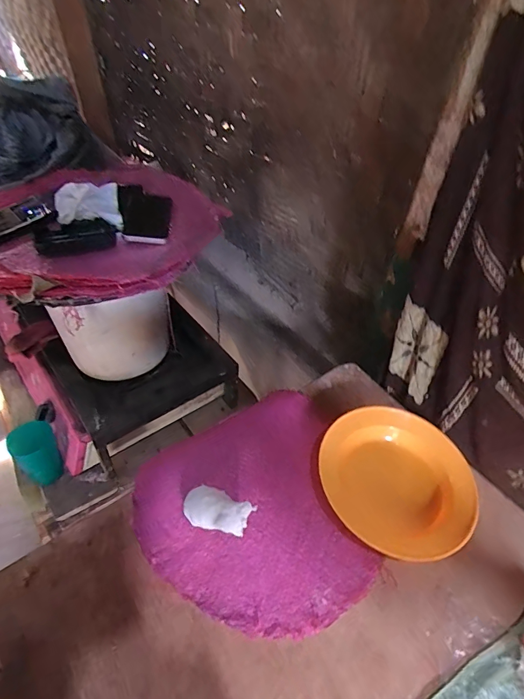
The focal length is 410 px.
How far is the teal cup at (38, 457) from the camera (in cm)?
76.3
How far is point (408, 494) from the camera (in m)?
0.559
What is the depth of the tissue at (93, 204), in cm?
65.4
